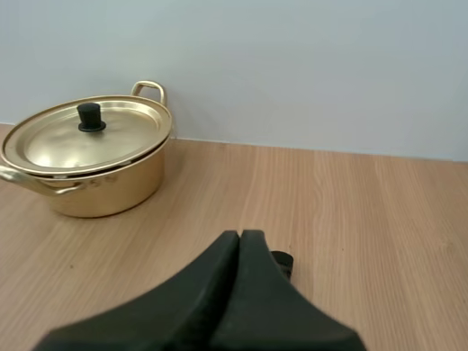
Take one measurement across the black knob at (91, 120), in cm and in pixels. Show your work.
Real size ≈ 3.2 cm
Endpoints: (90, 102), (92, 132)
Size in the image = √((92 − 90)² + (132 − 102)²) = 30 px
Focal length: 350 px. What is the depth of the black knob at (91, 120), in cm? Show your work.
Depth = focal length × real size / size in the image = 350 × 3.2 / 30 = 37.3 cm
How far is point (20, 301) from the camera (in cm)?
28.6
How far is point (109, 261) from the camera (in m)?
0.323
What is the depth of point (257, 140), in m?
0.505
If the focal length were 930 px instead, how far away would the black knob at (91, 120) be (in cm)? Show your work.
Depth = focal length × real size / size in the image = 930 × 3.2 / 30 = 99.2 cm
